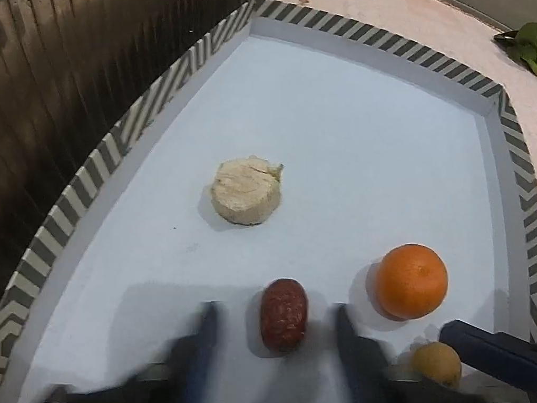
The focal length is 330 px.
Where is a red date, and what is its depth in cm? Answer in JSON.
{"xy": [284, 322], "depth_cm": 11.6}
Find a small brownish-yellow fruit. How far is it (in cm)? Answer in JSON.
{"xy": [436, 363], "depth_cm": 11.0}
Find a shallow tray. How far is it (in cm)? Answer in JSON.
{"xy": [521, 165], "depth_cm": 16.7}
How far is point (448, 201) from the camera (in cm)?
17.6
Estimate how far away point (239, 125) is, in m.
0.184
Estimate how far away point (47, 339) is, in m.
0.112
